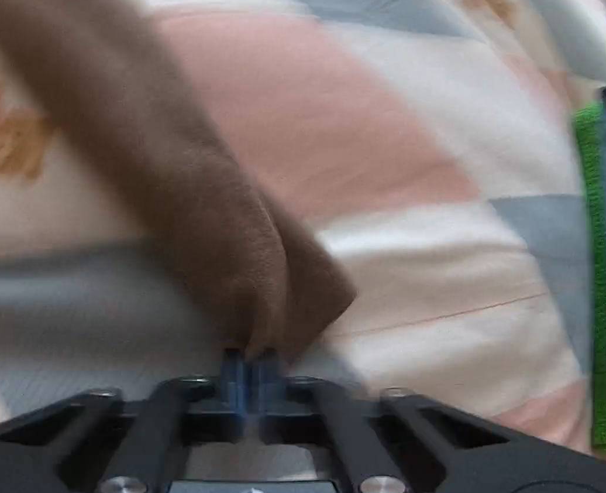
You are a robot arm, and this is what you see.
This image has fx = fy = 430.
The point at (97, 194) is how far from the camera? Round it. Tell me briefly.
Roughly 7 inches.

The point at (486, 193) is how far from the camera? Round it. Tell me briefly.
10 inches from the camera.

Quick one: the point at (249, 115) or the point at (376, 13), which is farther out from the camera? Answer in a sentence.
That would be the point at (376, 13).

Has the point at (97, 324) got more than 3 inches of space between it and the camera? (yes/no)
Yes.

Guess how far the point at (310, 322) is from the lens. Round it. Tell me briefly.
About 6 inches from the camera.

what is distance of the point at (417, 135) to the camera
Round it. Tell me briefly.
Roughly 10 inches from the viewpoint.

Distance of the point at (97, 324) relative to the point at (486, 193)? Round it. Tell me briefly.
Around 9 inches.

